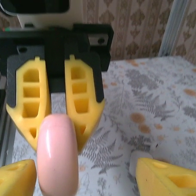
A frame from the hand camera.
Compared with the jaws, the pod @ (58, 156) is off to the left.
